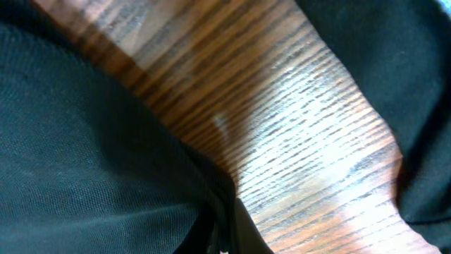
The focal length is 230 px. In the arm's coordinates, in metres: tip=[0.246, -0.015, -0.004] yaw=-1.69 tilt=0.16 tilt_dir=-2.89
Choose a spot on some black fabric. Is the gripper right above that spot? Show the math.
Black fabric: pixel (385, 35)
Where the gripper would land: (222, 200)
Gap right in the image ≈ 0.044 m
Gap up in the image ≈ 0.068 m
Image right, in the arm's axes = (cos(yaw), sin(yaw)) = (cos(-1.69), sin(-1.69)) = (-0.119, -0.993)
Image up, in the arm's axes = (-sin(yaw), cos(yaw)) = (0.993, -0.119)
Move = gap right * image right + gap up * image up = 0.044 * (-0.119, -0.993) + 0.068 * (0.993, -0.119) = (0.062, -0.052) m
Target = tip + move = (0.246, -0.015) + (0.062, -0.052) = (0.308, -0.067) m
Length of the move = sqrt(0.062^2 + (-0.052)^2) = 0.081 m
Lined up (within 0.02 m)? 0.081 >= 0.02, so no
